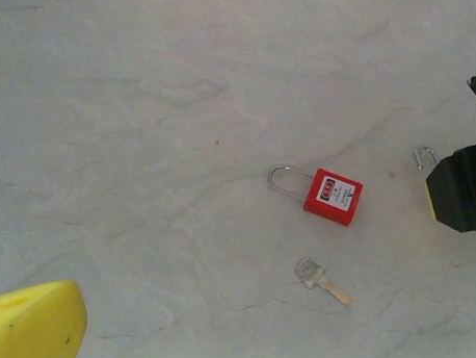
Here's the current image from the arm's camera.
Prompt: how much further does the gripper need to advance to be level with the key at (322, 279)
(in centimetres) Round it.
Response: 20 centimetres forward.

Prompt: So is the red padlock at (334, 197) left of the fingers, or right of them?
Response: It's right for the red padlock at (334, 197).

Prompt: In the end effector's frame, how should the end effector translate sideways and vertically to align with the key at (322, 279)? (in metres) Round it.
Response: The gripper should go 0.03 metres right and 0.18 metres down.

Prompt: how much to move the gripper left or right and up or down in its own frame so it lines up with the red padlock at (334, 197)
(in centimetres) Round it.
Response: Go 4 centimetres right and 13 centimetres down.

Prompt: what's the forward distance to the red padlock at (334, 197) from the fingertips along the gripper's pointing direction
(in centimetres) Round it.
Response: 25 centimetres along the approach axis.

